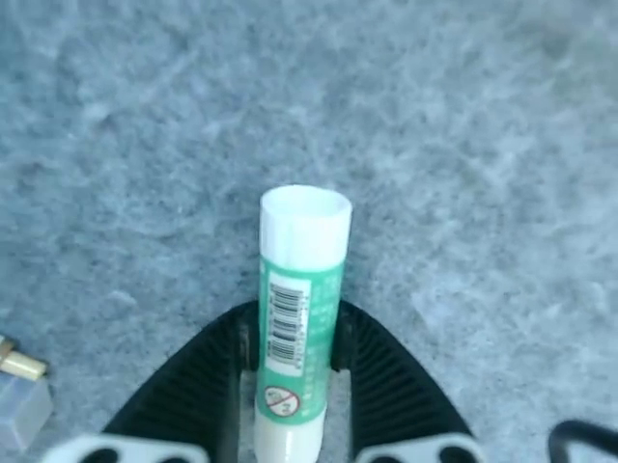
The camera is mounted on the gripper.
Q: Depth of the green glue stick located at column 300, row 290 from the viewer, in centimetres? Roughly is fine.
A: The depth is 10 centimeters.
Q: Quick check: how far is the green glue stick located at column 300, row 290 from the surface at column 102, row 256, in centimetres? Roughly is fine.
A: roughly 5 centimeters
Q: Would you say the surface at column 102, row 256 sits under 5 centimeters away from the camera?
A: No.
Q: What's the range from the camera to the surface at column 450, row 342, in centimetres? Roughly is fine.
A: Somewhere near 12 centimeters.
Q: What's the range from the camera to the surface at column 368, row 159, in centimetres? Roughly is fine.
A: Maybe 9 centimeters.
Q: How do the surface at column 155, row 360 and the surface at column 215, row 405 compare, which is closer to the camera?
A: Should be the surface at column 215, row 405.
